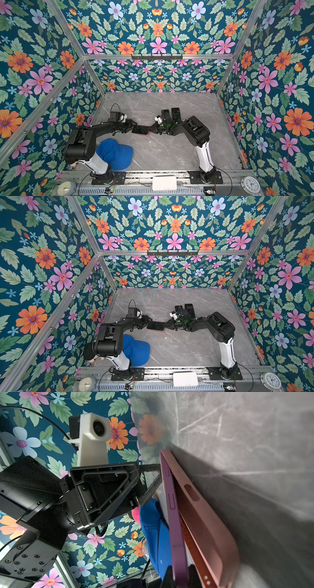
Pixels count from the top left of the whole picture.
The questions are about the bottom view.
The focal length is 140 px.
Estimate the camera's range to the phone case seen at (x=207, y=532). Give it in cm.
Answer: 8.3 centimetres.
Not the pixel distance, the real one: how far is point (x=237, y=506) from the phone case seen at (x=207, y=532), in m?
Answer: 0.023 metres.
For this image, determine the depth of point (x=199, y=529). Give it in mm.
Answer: 92 millimetres.
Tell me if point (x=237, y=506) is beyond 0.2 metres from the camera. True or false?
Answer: False.
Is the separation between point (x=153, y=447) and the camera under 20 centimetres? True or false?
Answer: False.
